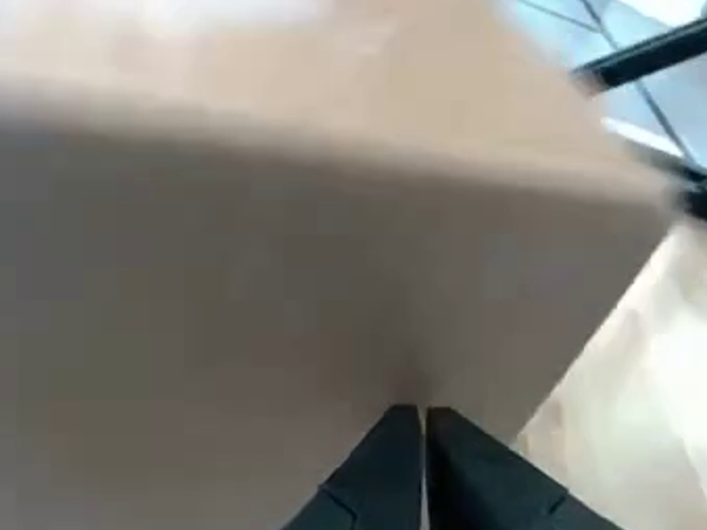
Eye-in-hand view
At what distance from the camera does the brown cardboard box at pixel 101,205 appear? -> About 8.1 centimeters from the camera.
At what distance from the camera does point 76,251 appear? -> About 8.4 centimeters from the camera.
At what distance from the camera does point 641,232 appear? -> About 9.6 centimeters from the camera.
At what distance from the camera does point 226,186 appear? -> About 8.2 centimeters from the camera.
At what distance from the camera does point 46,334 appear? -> About 9.1 centimeters from the camera.
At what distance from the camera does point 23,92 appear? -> About 7.4 centimeters from the camera.
